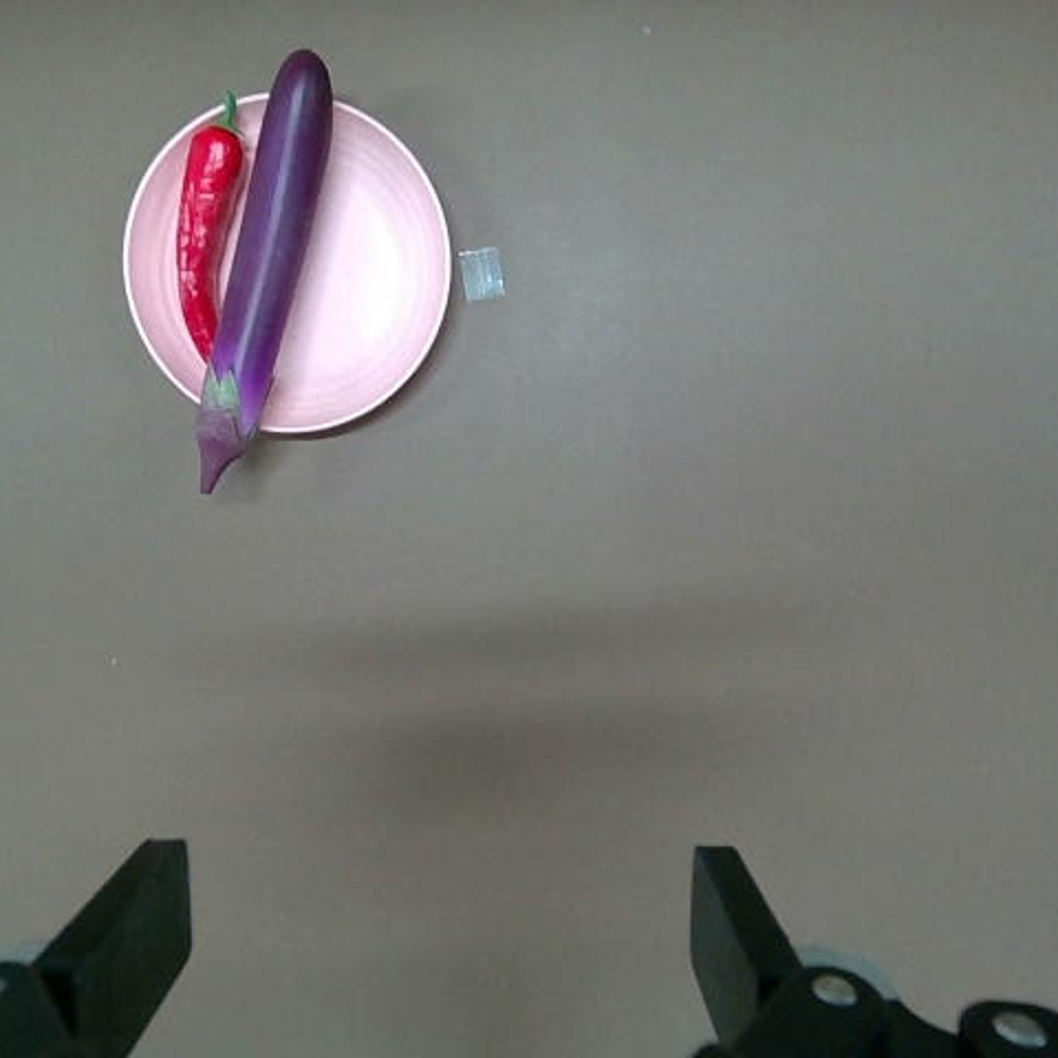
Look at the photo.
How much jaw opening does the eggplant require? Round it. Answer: about 4cm
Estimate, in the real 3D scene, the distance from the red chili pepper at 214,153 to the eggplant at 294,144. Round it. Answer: about 5cm
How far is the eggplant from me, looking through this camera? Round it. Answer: about 47cm
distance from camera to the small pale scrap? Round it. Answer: about 53cm
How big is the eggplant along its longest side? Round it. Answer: about 24cm
